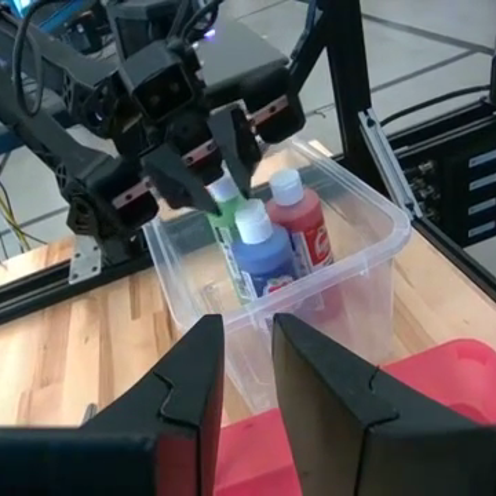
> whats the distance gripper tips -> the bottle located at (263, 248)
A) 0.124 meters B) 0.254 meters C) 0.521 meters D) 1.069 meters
B)
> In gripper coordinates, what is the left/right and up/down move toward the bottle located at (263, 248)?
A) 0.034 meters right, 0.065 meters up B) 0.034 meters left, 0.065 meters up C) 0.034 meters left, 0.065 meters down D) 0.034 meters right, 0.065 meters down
D)
